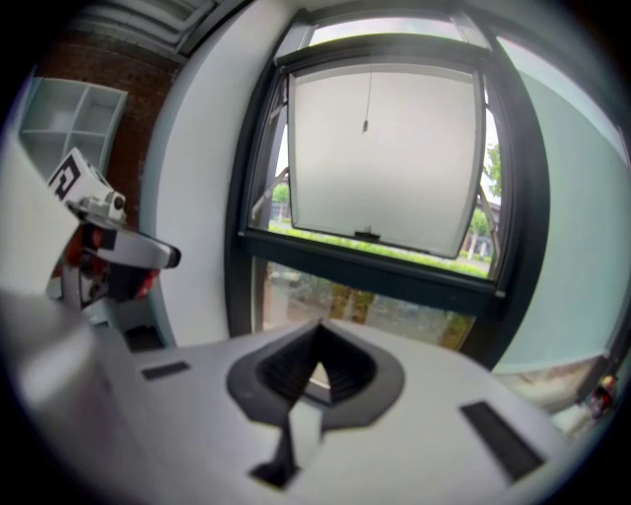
From the camera, how far is the surface at (304, 268)? (in metres) No need to be exact.
roughly 0.43 meters

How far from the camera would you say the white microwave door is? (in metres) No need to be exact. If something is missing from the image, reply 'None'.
None

Could you work out the distance between the small end weight at (366, 124) and the surface at (386, 155)? (in metres) No need to be exact. If something is missing from the image, reply 'None'.
roughly 0.15 meters

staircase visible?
no

Camera distance of the frosted pane at (380, 158)? (in metres) No need to be exact. If something is missing from the image, reply 'None'.
roughly 0.51 meters

